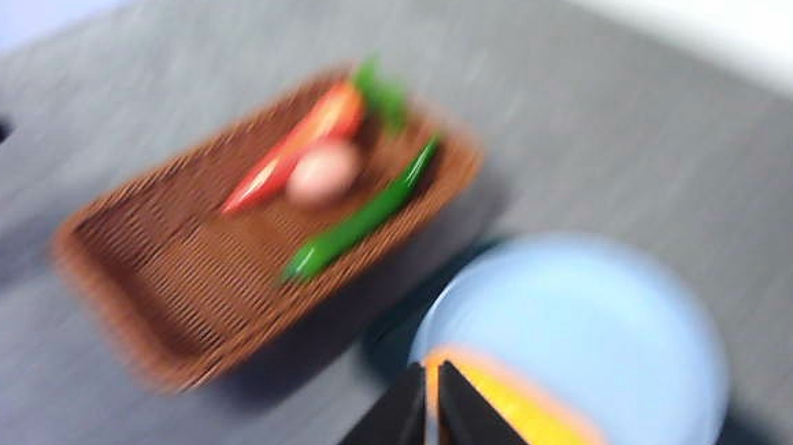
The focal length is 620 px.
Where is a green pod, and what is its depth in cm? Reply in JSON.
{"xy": [328, 245], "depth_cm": 45.8}
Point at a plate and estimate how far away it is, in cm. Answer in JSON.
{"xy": [580, 314], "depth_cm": 46.1}
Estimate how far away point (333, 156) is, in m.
0.520
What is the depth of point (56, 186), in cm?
57.9
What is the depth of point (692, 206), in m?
0.541
